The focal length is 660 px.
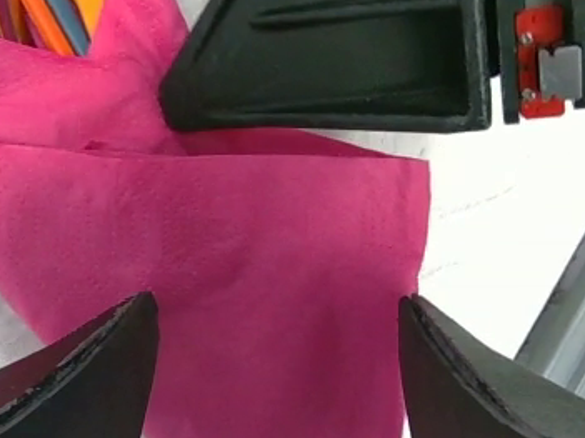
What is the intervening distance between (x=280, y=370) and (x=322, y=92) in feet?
0.211

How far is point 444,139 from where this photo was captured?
0.710ft

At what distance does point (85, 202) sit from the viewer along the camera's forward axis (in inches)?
5.79

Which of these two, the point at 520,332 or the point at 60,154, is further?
the point at 520,332

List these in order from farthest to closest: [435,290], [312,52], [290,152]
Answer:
1. [435,290]
2. [290,152]
3. [312,52]

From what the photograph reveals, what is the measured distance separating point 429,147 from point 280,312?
0.298 feet

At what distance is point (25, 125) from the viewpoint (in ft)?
0.492

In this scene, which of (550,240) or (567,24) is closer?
(567,24)

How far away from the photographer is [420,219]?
0.476ft

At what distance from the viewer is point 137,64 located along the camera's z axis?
0.528 feet

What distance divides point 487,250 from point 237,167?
0.376 ft

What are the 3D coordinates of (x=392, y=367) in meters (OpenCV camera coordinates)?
(0.023, 0.034, 0.149)

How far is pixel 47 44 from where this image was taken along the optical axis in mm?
160

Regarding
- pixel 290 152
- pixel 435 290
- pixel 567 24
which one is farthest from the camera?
pixel 435 290

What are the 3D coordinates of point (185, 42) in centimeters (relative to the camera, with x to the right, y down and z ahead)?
(-2.4, -4.0, 15.0)

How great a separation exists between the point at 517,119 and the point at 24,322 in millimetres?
117

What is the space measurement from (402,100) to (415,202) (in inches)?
0.90

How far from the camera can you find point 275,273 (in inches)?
5.86

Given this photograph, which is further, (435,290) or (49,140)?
(435,290)

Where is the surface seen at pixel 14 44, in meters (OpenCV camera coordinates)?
(-0.065, -0.041, 0.153)

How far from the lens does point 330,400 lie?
0.498 ft

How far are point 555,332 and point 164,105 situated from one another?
0.558ft

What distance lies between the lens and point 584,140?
0.242m
